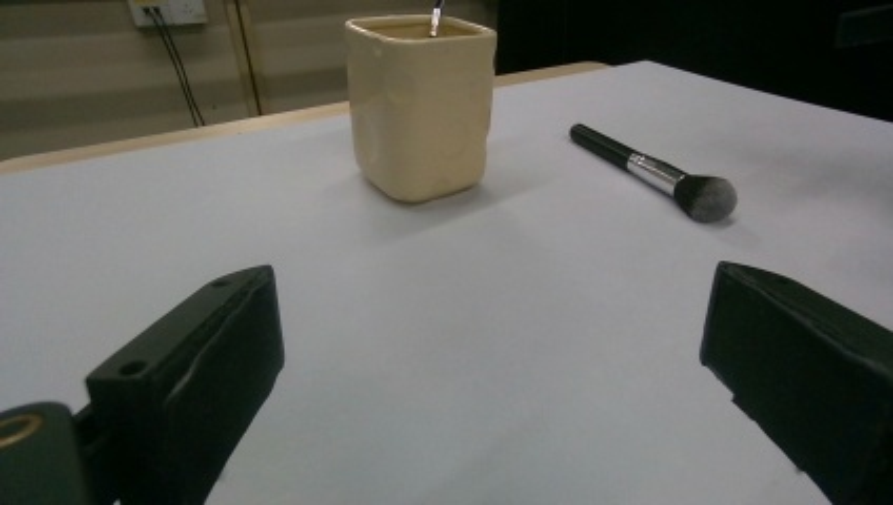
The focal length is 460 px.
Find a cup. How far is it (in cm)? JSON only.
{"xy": [420, 76], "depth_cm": 26.6}
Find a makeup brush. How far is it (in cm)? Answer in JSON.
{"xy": [704, 194], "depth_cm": 30.9}
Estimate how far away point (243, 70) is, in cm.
136.1
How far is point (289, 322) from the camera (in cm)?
22.7
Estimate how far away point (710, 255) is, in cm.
28.7
